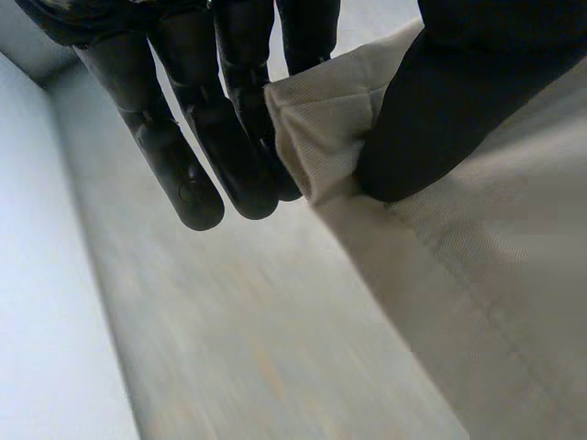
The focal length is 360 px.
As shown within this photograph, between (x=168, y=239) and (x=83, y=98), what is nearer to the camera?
(x=168, y=239)

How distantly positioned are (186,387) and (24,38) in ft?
3.14

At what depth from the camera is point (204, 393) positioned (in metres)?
0.56

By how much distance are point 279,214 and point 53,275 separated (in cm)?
41.3

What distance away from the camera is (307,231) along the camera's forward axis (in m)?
0.64

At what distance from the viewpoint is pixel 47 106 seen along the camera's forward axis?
95.6cm

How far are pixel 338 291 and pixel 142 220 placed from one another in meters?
0.45

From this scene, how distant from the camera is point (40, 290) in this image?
58.3cm

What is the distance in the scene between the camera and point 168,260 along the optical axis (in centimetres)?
69.7

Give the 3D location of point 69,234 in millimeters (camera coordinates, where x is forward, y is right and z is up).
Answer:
(730, -460, -23)

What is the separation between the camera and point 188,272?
0.67 metres

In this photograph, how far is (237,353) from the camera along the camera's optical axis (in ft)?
1.88

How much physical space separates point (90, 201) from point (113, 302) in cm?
27.7

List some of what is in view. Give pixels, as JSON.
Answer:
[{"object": "shorts", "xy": [476, 275]}]

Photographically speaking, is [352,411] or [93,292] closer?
[352,411]

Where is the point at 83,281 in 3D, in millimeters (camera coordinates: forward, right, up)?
(685, -403, -113)

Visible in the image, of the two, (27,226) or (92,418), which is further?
(27,226)

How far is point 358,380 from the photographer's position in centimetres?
50.7
